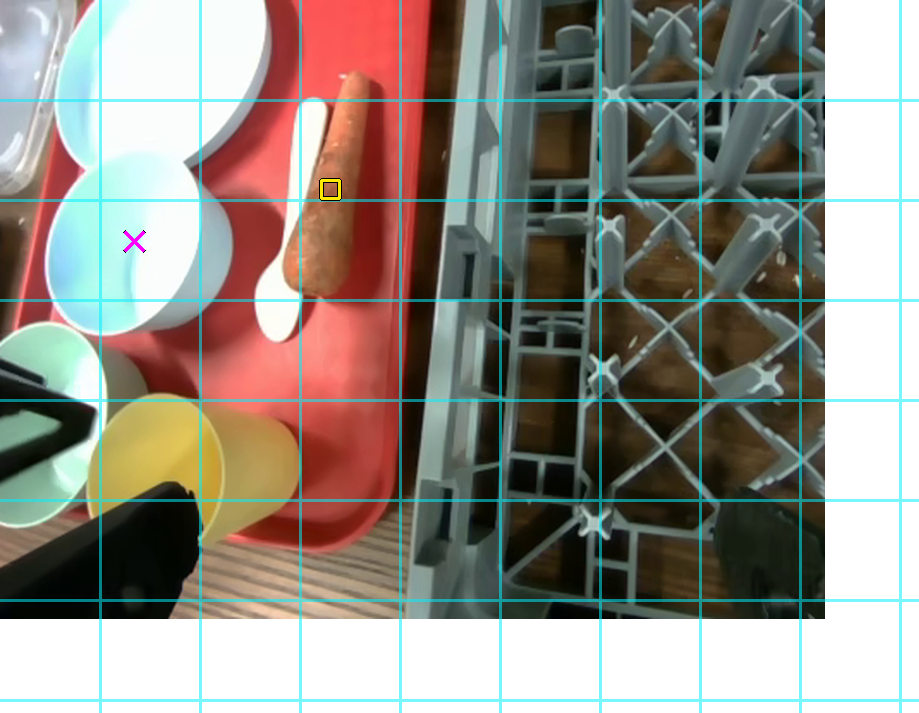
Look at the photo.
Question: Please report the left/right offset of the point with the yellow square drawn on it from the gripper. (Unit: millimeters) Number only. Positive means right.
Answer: -71

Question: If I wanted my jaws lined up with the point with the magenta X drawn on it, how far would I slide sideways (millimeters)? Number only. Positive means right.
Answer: -222

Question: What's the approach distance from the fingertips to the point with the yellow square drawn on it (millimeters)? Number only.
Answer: 244

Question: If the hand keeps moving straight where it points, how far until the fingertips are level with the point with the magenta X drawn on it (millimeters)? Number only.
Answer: 294

